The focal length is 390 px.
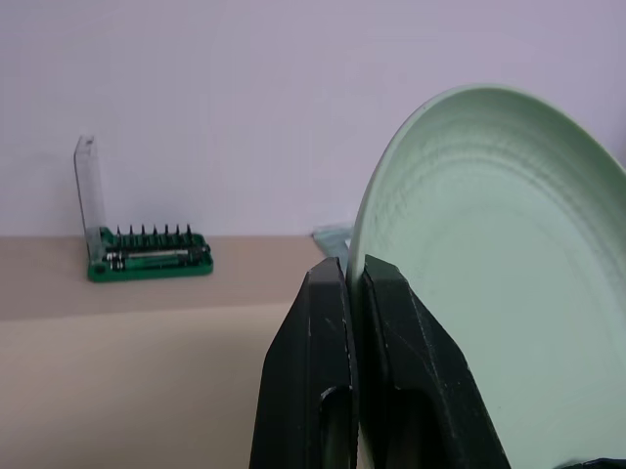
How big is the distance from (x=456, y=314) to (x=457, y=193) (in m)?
0.05

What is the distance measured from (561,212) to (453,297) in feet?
0.28

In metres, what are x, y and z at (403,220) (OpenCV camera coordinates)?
(0.030, -0.005, 0.129)

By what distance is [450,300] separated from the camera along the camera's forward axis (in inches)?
5.23

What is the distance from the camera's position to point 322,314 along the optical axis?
0.226 ft

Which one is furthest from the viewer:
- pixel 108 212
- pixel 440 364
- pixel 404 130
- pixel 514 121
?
pixel 108 212

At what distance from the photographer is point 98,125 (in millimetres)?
507

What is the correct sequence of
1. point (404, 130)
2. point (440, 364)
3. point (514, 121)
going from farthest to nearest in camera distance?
point (514, 121) → point (404, 130) → point (440, 364)

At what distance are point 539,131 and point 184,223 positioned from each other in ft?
1.77

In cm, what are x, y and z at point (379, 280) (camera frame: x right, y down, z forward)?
(1.3, 0.9, 7.8)

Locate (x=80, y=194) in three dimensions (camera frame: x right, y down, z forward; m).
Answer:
(-0.301, -0.055, 0.496)

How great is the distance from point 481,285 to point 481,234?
21mm

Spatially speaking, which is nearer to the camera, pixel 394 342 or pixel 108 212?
pixel 394 342

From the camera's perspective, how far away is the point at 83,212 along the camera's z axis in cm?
50.8

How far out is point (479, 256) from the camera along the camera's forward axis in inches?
5.78

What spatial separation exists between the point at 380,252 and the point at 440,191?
1.69 inches

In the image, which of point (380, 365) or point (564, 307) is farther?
point (564, 307)

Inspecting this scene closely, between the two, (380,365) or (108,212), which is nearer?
(380,365)

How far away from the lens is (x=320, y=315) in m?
0.07

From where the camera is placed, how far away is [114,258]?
0.50 metres

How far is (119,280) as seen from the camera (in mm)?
481

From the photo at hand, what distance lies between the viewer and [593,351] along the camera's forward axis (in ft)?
0.54

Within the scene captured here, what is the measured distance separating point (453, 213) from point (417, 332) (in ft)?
0.29
